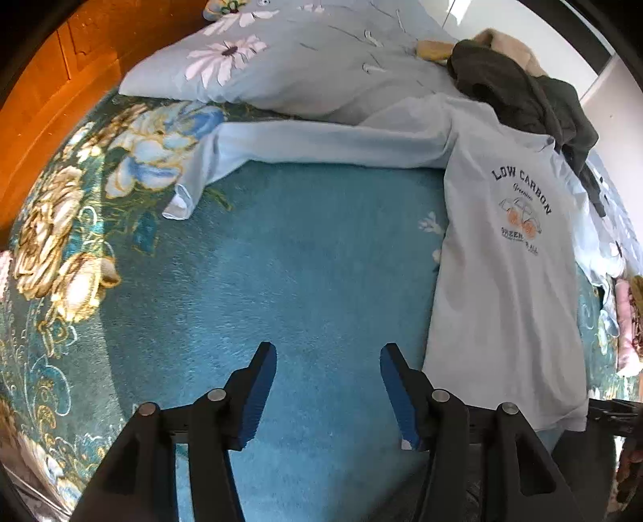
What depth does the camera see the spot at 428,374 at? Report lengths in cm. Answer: I'd say 19.2 centimetres.
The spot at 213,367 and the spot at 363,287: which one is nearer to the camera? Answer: The spot at 213,367 is in front.
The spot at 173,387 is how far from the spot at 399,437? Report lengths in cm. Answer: Estimated: 19.5 centimetres.
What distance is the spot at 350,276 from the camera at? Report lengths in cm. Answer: The spot at 350,276 sits about 21.1 centimetres away.
